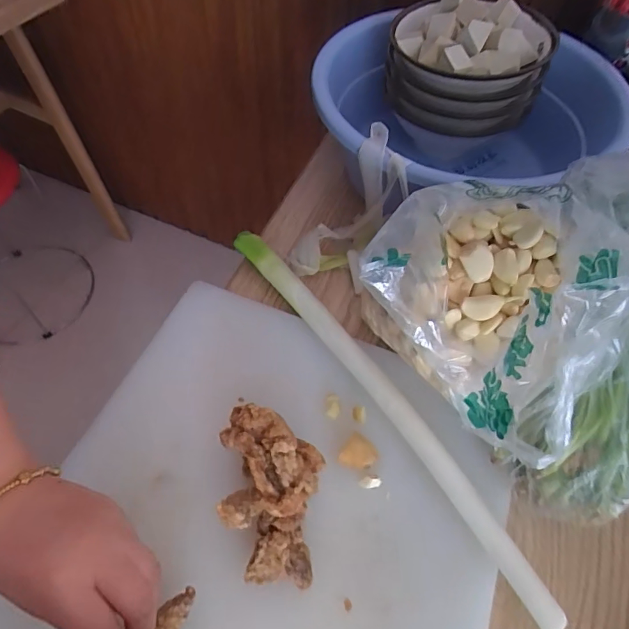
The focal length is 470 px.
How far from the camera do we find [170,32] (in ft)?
3.222

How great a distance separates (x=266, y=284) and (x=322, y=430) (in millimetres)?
176

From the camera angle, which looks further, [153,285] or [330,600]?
[153,285]

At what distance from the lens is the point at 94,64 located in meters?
1.100

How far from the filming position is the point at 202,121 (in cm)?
124.2

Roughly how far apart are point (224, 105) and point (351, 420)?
1020mm

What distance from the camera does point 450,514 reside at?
1.245 feet

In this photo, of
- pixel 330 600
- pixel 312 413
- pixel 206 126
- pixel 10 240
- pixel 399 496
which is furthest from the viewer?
pixel 10 240

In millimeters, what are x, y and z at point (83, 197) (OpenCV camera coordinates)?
(-769, -388, 1551)

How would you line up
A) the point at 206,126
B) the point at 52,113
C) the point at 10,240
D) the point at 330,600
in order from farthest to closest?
the point at 10,240 > the point at 206,126 > the point at 52,113 > the point at 330,600

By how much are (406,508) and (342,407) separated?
0.096 meters

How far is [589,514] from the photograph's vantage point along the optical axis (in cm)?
35.9

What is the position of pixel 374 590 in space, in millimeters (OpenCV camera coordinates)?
(44, 203, 358)

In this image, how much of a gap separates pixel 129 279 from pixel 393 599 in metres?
1.327

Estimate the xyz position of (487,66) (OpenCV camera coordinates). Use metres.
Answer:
(0.189, -0.272, 0.511)

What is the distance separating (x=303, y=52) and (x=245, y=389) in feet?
2.741

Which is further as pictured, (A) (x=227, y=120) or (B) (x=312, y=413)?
(A) (x=227, y=120)

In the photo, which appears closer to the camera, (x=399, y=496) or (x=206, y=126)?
(x=399, y=496)

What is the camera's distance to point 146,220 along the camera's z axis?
1.551 metres

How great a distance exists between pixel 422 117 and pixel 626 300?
0.377m

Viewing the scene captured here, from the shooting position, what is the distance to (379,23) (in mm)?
622

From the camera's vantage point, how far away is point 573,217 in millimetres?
316

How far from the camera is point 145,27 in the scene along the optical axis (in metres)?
0.984
